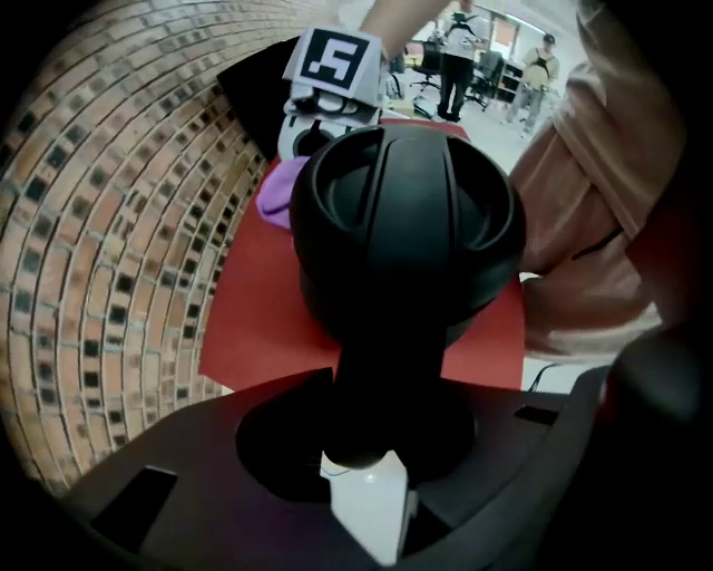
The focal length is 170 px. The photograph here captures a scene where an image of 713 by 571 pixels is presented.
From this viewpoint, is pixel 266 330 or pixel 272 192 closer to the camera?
pixel 272 192

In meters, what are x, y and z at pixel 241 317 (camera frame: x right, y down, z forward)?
(-0.206, 0.072, 0.278)

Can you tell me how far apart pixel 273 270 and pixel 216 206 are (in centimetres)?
45.5

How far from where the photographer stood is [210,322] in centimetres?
28.3

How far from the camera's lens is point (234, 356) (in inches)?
10.07

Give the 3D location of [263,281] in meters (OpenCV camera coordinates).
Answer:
(-0.166, 0.005, 0.296)

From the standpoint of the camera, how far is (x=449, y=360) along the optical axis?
22.2cm

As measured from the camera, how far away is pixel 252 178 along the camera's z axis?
24.99 inches

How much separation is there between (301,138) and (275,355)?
310mm

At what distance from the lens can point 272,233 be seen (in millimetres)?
329

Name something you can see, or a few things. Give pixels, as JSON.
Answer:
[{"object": "kettle", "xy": [407, 211]}]

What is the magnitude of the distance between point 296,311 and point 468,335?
0.281m

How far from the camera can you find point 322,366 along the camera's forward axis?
0.783 feet

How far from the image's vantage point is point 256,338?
26.3 centimetres

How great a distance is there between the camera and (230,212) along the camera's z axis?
0.551 metres

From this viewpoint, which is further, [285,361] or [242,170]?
[242,170]

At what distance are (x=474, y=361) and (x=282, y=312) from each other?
1.063ft

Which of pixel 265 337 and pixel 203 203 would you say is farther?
pixel 203 203
